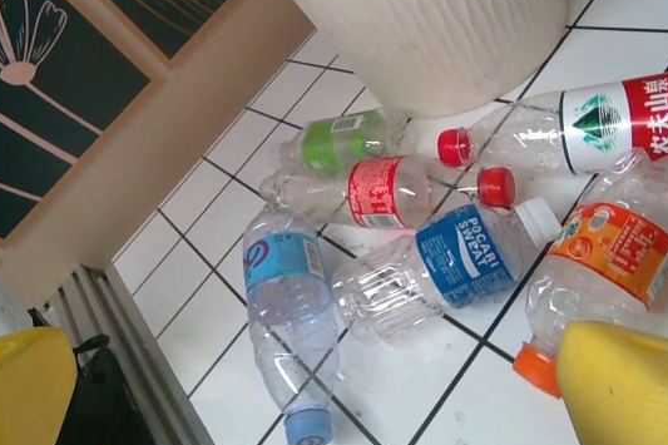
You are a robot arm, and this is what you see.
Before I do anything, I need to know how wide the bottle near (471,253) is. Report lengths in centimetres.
6.1 cm.
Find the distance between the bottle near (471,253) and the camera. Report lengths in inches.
12.5 in.
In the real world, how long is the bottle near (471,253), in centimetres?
15.7 cm.
